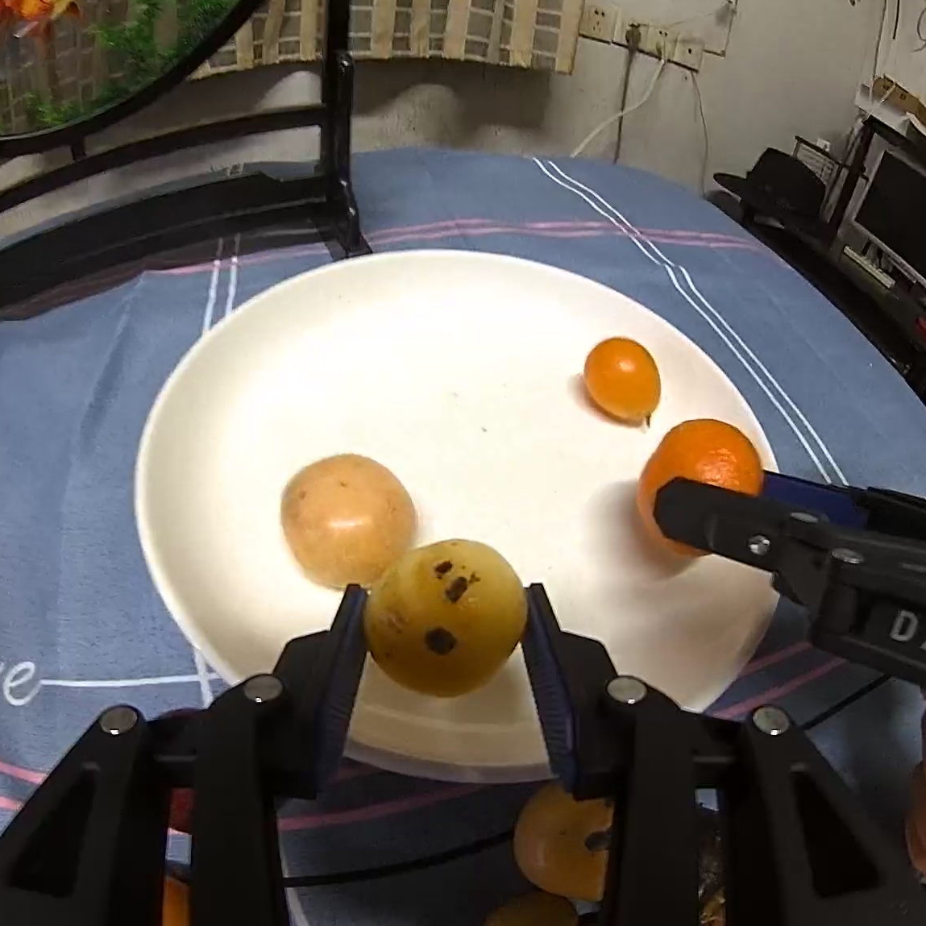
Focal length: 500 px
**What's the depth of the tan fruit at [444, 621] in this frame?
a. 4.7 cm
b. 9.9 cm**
b

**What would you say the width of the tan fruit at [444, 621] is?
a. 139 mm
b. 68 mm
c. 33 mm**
c

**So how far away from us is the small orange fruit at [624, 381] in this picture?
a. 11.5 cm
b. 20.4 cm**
b

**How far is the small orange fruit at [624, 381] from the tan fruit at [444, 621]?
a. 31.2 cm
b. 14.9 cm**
b

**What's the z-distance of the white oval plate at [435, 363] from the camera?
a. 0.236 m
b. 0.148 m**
a

